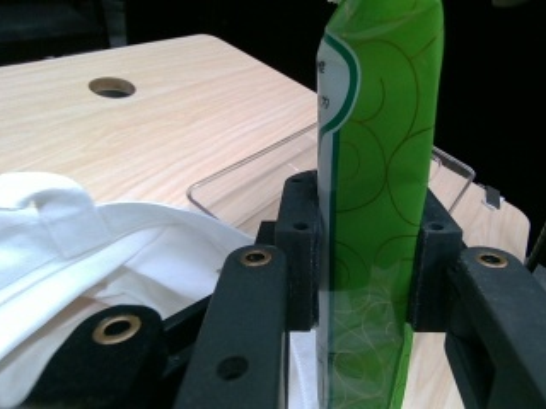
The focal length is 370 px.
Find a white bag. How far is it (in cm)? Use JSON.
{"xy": [70, 258], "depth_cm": 19.4}
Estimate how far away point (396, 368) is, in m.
0.09
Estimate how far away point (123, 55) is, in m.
0.50
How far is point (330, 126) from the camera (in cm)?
7.5
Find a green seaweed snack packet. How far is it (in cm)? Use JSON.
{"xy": [381, 46], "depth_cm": 6.7}
